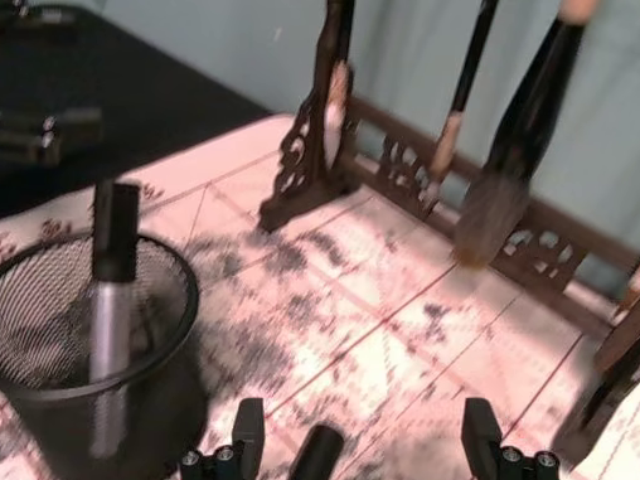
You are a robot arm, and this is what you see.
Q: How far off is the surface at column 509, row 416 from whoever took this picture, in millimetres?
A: around 281 millimetres
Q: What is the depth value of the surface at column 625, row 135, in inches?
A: around 13 inches
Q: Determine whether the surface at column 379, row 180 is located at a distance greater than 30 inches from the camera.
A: no
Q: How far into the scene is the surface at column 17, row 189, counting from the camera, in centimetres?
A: around 40 centimetres
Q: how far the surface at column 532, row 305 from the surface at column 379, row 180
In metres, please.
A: around 0.14 metres
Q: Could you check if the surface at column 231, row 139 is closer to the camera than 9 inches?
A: no
